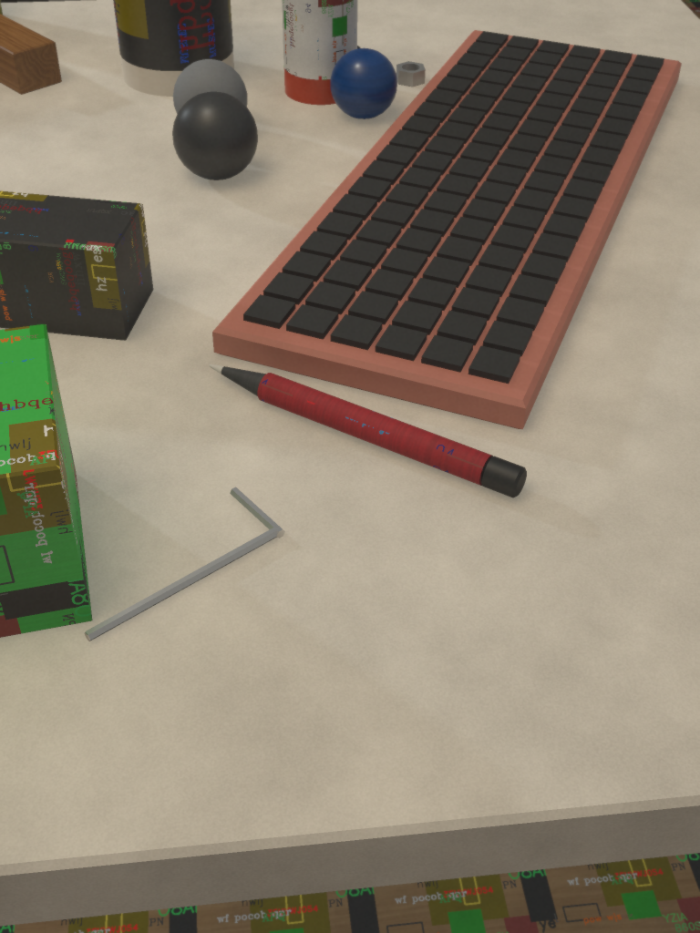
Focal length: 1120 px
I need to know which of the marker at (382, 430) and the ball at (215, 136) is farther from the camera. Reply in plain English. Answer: I think the ball.
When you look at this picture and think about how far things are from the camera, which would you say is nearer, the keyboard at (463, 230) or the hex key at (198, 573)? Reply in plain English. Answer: I'd say the hex key.
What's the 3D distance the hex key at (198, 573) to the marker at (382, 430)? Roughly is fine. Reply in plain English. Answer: I get 4 in.
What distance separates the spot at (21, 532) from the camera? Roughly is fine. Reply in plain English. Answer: 13 in from the camera.
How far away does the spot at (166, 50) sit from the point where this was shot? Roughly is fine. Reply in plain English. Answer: It's roughly 25 in from the lens.
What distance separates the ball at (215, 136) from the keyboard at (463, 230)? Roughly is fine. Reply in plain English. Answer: Somewhere around 5 in.
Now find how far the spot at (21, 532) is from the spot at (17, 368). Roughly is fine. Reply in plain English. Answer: ~2 in
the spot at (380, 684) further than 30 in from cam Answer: no
